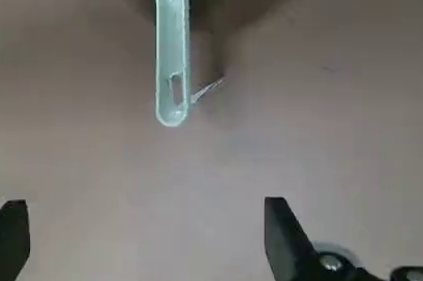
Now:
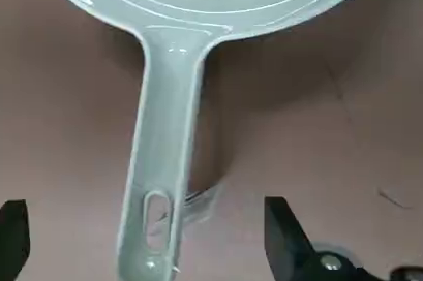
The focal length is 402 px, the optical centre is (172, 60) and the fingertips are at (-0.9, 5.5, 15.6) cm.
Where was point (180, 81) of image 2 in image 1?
[177, 13]
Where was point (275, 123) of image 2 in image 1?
[248, 36]
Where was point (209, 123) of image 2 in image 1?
[209, 44]
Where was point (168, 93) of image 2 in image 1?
[172, 21]
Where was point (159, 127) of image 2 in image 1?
[170, 41]
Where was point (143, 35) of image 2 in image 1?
out of view
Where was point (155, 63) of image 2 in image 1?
[162, 5]
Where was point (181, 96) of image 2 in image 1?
[178, 18]
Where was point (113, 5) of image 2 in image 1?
out of view
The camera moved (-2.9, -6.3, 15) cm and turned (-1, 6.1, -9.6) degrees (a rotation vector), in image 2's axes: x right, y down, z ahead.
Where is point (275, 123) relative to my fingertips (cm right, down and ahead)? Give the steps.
Match in image 1: (248, 36)
Lens distortion: small
Corrected for the turn = (248, 36) rotated by (1, -6.1, 9.6) degrees = (208, 39)
Disparity in y = 39 - 123 = -84 px
Pixels from centre = 39 - 60 = -21 px
Depth = (focal length * move down - pixels from centre * move ahead) / disparity = (402 * (-6.3) - (-21) * 15) / (-84) = (-2532.6 - (-315)) / (-84) = -2217.6 / (-84) = 26.4 cm
Right of the camera = (x - centre x) * depth / focal length = (275 - 172) * 26.4 / 402 = 6.8 cm
Down from the camera = (y - centre y) * depth / focal length = (123 - 60) * 26.4 / 402 = 4.1 cm
From the fingertips = (right, down, depth) - fingertips = (6.8, 4.1, 26.4) - (-0.9, 5.5, 15.6) = (7.7, -1.4, 10.8) cm
Would the fingertips close on that exact spot? no
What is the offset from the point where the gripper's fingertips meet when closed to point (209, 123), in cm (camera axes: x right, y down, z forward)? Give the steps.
Match in image 1: (209, 44)
Lens distortion: small
Corrected for the turn = (209, 44) rotated by (1, -6.1, 9.6) degrees = (169, 40)
Disparity in y = 40 - 123 = -83 px
Pixels from centre = 40 - 60 = -20 px
Depth = (focal length * move down - pixels from centre * move ahead) / disparity = (402 * (-6.3) - (-20) * 15) / (-83) = (-2532.6 - (-300)) / (-83) = -2232.6 / (-83) = 26.9 cm
Right of the camera = (x - centre x) * depth / focal length = (209 - 172) * 26.9 / 402 = 2.5 cm
Down from the camera = (y - centre y) * depth / focal length = (123 - 60) * 26.9 / 402 = 4.2 cm
From the fingertips = (right, down, depth) - fingertips = (2.5, 4.2, 26.9) - (-0.9, 5.5, 15.6) = (3.4, -1.3, 11.3) cm
Would the fingertips close on that exact spot? no
